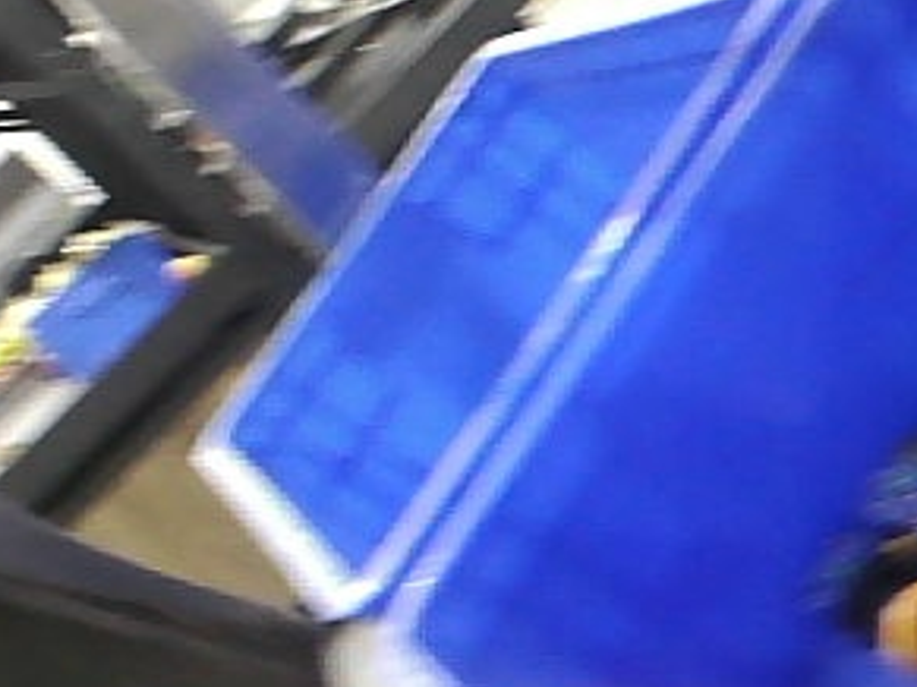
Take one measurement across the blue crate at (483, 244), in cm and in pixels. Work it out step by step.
Actual span ≈ 32.1 cm
Opposite edges: (271, 551), (644, 16)
Span in pixels = √((644 - 271)² + (551 - 16)²) = 652 px
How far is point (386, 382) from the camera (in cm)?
100.6
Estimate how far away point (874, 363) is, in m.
0.61
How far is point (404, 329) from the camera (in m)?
1.01
